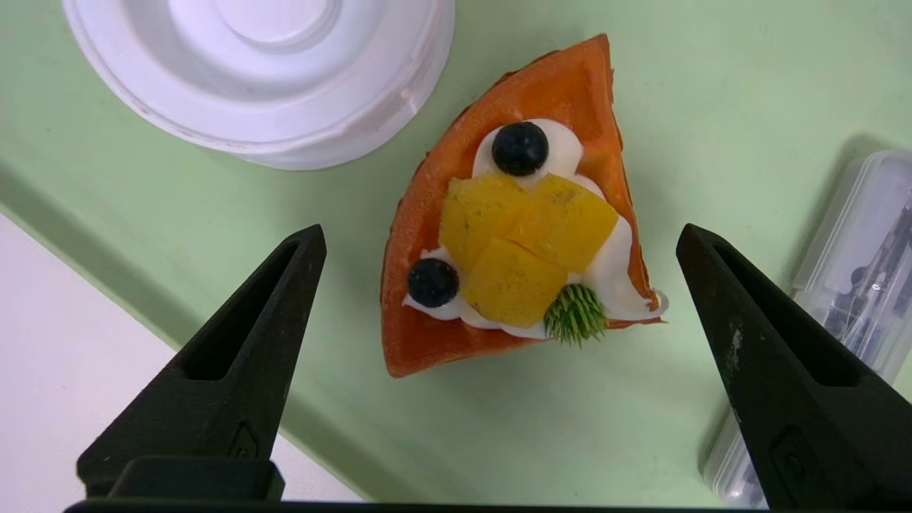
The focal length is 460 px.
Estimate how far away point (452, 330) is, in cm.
12.6
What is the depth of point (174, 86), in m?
0.12
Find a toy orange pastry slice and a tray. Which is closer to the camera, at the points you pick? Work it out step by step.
Toy orange pastry slice: at (514, 268), depth ≈ 10.1 cm
Tray: at (761, 84), depth ≈ 15.4 cm
Comparison: 10.1 < 15.4
Closer to the camera: toy orange pastry slice
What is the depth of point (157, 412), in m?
0.07
